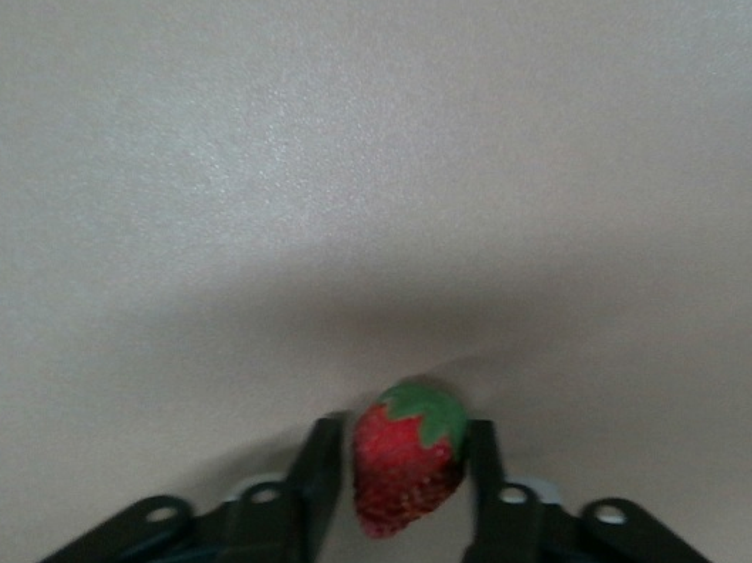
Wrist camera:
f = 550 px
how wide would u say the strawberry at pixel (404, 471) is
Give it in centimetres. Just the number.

2.8

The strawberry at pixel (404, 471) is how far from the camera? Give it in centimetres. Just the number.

13.5

